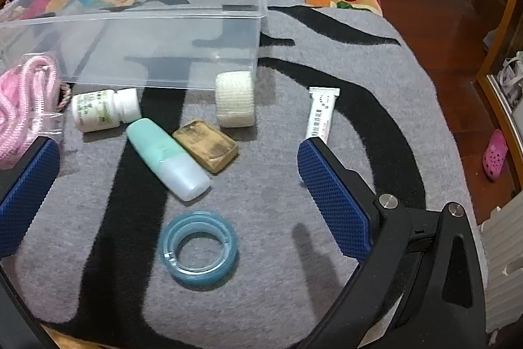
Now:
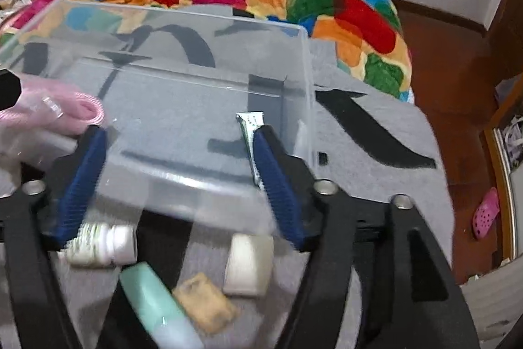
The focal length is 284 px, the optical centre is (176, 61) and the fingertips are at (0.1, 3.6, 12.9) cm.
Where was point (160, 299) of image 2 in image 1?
[162, 141]
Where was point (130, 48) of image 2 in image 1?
[120, 10]
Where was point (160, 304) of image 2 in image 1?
[163, 145]
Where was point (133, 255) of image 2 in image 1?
[138, 111]
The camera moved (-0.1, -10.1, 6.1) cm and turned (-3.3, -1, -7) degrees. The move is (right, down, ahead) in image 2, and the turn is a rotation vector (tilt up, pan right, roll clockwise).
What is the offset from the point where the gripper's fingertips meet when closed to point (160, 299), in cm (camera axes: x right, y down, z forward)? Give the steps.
Match in image 1: (162, 141)
Lens distortion: too large to triangulate
Depth ≈ 12.4 cm
Right of the camera ≈ -0.9 cm
Down from the camera ≈ 14.1 cm
Offset = (right, down, depth) − fingertips = (-0.9, 14.1, 12.4) − (0.1, 3.6, 12.9) = (-1.0, 10.5, -0.5) cm
Would the fingertips close on that exact spot? no
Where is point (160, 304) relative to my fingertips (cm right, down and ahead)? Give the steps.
Match in image 1: (163, 145)
Lens distortion: too large to triangulate
Depth ≈ 12.1 cm
Right of the camera ≈ -0.9 cm
Down from the camera ≈ 14.3 cm
Offset = (right, down, depth) − fingertips = (-0.9, 14.3, 12.1) − (0.1, 3.6, 12.9) = (-1.0, 10.7, -0.8) cm
Would the fingertips close on that exact spot? no
